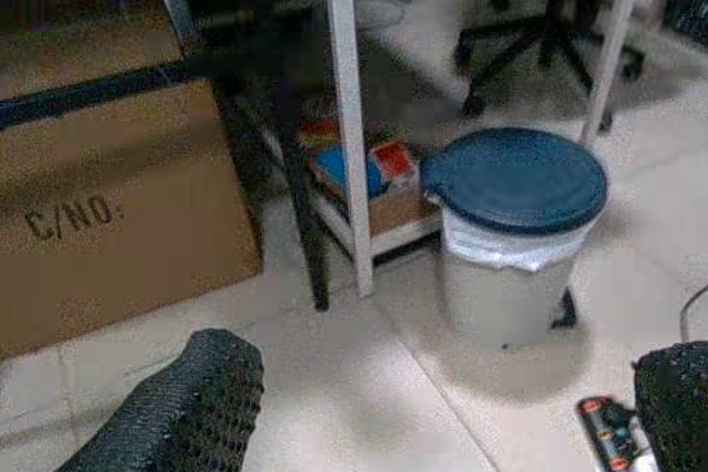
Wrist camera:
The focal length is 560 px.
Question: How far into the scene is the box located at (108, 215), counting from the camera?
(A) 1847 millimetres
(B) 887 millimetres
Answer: (B)

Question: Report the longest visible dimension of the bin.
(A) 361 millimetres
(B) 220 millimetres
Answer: (A)

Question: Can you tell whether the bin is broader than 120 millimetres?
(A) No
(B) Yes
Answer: (B)

